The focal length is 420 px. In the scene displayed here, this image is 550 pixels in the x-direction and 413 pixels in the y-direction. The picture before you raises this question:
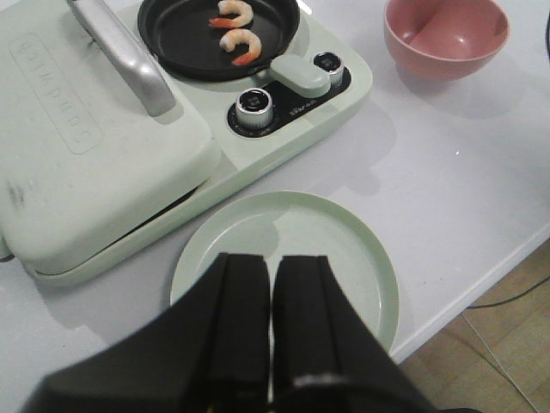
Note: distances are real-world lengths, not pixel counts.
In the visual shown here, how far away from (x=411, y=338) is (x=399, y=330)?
0.011 meters

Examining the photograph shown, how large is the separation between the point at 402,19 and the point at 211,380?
1.756 ft

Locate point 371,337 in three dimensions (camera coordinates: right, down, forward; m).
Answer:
(0.018, 0.028, 0.080)

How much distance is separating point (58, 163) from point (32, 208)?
0.123 ft

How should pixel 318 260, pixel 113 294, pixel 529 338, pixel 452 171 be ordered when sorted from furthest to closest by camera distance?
pixel 529 338 → pixel 452 171 → pixel 113 294 → pixel 318 260

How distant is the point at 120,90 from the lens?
1.105 ft

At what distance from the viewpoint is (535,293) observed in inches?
45.59

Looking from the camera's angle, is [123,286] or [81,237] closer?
[81,237]

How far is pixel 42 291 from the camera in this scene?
36.5 cm

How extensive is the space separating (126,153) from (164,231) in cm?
7.7

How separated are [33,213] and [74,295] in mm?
101

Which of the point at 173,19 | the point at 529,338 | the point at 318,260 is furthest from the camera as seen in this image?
the point at 529,338

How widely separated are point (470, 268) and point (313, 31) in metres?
0.284

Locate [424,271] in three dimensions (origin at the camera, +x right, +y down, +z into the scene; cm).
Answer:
(13.1, 7.4, 37.3)

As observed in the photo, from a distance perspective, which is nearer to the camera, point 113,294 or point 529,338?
point 113,294

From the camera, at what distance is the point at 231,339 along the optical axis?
0.076m

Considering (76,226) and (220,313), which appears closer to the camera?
(220,313)

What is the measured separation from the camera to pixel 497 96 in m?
0.484

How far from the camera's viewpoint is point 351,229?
380 mm

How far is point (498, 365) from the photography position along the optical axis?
3.497 feet

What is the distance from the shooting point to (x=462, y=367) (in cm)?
106.7

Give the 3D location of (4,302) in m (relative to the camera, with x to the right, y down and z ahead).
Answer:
(-0.230, 0.098, 0.360)

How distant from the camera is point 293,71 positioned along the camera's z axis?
36.3 cm
